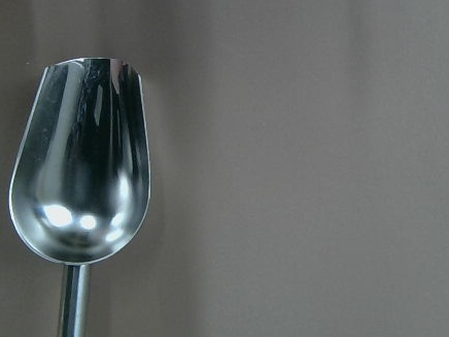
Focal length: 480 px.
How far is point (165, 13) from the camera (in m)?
0.36
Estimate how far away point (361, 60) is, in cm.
35.7
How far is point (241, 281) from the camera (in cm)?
37.3
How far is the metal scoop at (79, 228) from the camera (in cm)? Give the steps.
Real size ≈ 8.6 cm
Edges: (9, 211), (129, 241)
Apparent size = √((129 - 9)² + (241 - 211)²) = 124 px
Depth = focal length · real size / apparent size = 480 · 8.6 / 124 = 33.3 cm
